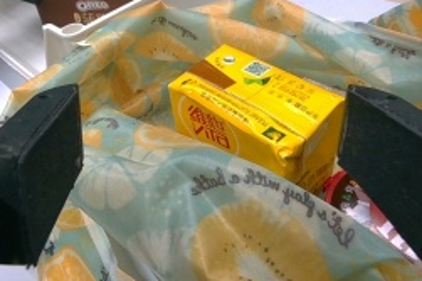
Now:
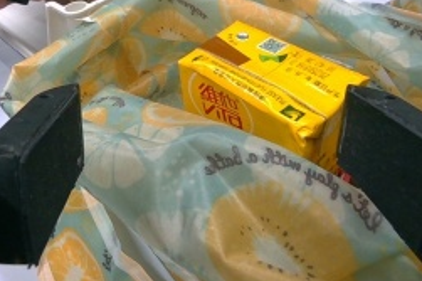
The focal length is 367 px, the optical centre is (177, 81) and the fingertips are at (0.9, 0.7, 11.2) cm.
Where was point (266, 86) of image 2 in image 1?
[249, 108]
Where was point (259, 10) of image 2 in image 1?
[248, 31]
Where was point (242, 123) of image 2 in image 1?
[229, 143]
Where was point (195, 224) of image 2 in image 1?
[182, 242]
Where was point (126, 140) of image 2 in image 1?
[118, 163]
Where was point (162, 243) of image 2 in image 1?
[151, 260]
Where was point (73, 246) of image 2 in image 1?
[71, 263]
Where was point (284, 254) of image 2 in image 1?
[266, 269]
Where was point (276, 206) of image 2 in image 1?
[257, 223]
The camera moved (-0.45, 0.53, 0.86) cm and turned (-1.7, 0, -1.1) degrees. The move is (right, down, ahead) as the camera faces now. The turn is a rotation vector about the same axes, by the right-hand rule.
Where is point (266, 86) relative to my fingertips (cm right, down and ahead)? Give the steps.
In image 1: (249, 108)
Lens distortion: small
Without the rotation = (249, 108) rotated by (1.7, 0, 1.1) degrees = (248, 98)
Disparity in x = 248 - 266 = -18 px
Pixels from centre = 248 - 177 = 71 px
Depth = (focal length × move right - pixels from centre × move ahead) / disparity = (367 × (-0.45) - 71 × 0.86) / (-18) = (-165.15 - 61.06) / (-18) = -226.21 / (-18) = 12.6 cm
Right of the camera = (x - centre x) × depth / focal length = (266 - 177) × 12.6 / 367 = 3.1 cm
Down from the camera = (y - centre y) × depth / focal length = (86 - 81) × 12.6 / 367 = 0.2 cm
From the fingertips = (right, down, depth) - fingertips = (3.1, 0.2, 12.6) - (0.9, 0.7, 11.2) = (2.2, -0.5, 1.4) cm
Between the fingers? maybe
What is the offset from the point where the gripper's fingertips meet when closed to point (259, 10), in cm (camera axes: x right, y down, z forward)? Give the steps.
In image 1: (248, 31)
Lens distortion: small
Without the rotation = (248, 31) rotated by (1.7, 0, 1.1) degrees = (249, 21)
Disparity in y = 21 - 10 = 11 px
Pixels from centre = 21 - 81 = -60 px
Depth = (focal length × move down - pixels from centre × move ahead) / disparity = (367 × 0.53 - (-60) × 0.86) / 11 = (194.51 - (-51.6)) / 11 = 246.11 / 11 = 22.4 cm
Right of the camera = (x - centre x) × depth / focal length = (259 - 177) × 22.4 / 367 = 5.0 cm
Down from the camera = (y - centre y) × depth / focal length = (10 - 81) × 22.4 / 367 = -4.3 cm
From the fingertips = (right, down, depth) - fingertips = (5.0, -4.3, 22.4) - (0.9, 0.7, 11.2) = (4.1, -5.0, 11.2) cm
Between the fingers? no
